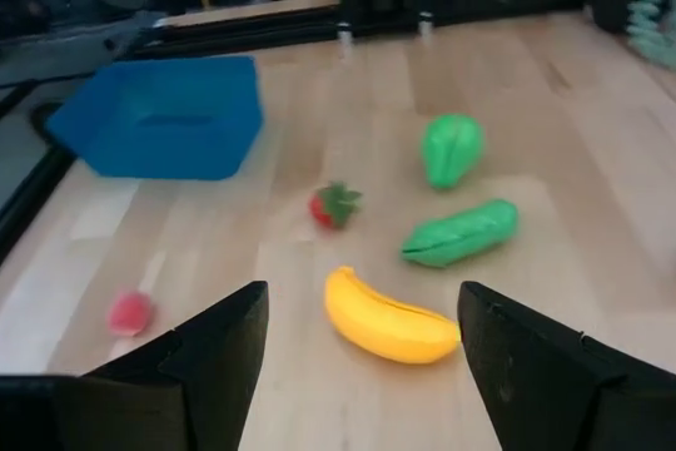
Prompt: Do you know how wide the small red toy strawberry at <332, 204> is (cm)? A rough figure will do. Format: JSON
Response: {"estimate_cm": 3}

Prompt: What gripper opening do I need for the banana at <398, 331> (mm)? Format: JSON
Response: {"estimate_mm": 34}

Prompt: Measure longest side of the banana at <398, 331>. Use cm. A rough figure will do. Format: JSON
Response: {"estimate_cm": 8}

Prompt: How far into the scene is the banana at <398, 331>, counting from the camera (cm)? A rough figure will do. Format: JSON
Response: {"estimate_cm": 23}

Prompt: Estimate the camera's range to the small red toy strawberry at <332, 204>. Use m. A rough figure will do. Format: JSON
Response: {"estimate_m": 0.31}

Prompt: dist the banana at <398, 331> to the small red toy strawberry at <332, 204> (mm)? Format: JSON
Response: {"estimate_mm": 119}

